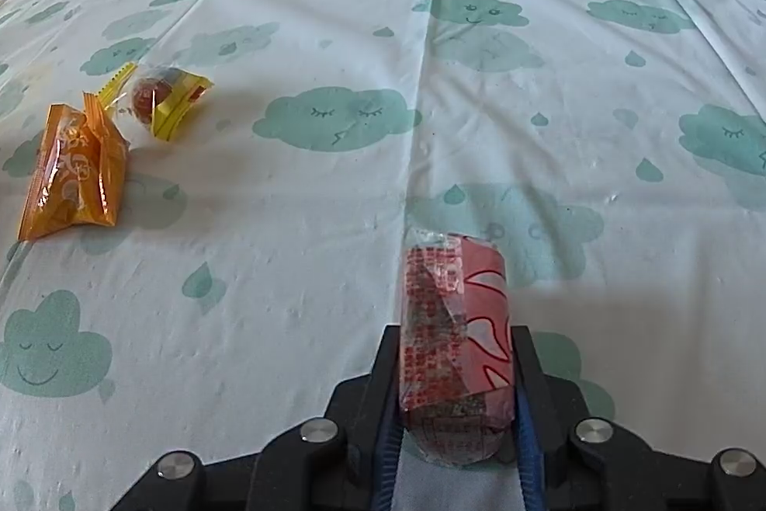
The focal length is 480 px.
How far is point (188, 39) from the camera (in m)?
0.254
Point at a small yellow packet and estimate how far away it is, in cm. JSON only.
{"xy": [164, 96], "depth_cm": 18.5}
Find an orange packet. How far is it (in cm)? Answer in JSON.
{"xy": [75, 178], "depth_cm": 14.2}
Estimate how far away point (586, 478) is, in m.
0.069
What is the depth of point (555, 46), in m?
0.237
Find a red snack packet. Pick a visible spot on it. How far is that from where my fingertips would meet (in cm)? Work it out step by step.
Where the fingertips would meet: pixel (457, 344), depth ≈ 12.9 cm
Red snack packet: pixel (459, 321), depth ≈ 10.2 cm
Forward = object depth − fingertip depth = 10.2 − 12.9 = -2.7 cm
Right of the fingertips ≈ 0.0 cm
Down from the fingertips ≈ -1.3 cm
Total distance = √(forward² + right² + down²) = √((-2.7)² + 0.0² + (-1.3)²) = 3.0 cm
